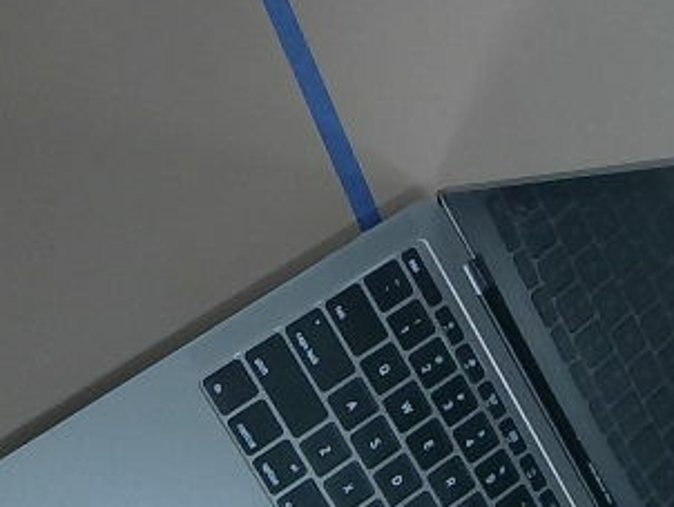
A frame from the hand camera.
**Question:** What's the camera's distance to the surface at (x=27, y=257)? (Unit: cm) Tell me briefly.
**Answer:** That's 40.6 centimetres.

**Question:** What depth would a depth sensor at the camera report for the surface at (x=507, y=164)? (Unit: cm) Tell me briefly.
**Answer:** The surface at (x=507, y=164) sits about 44.5 centimetres away.

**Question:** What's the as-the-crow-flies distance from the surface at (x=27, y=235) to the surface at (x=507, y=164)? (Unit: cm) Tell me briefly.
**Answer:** Estimated: 19.7 centimetres.

